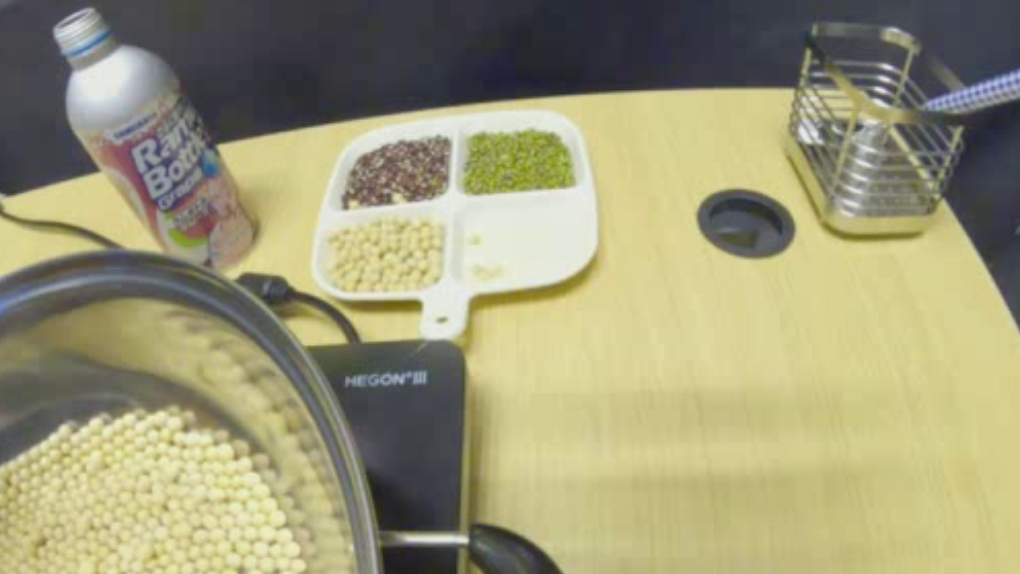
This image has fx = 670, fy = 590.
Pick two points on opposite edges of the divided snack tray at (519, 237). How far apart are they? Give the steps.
Physical size: about 16.3 cm
Edges: (316, 242), (596, 212)
Apparent size = sqrt((596 - 316)^2 + (242 - 212)^2) = 282 px
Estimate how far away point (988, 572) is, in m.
0.205
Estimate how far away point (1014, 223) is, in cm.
60.4
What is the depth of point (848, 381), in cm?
27.3
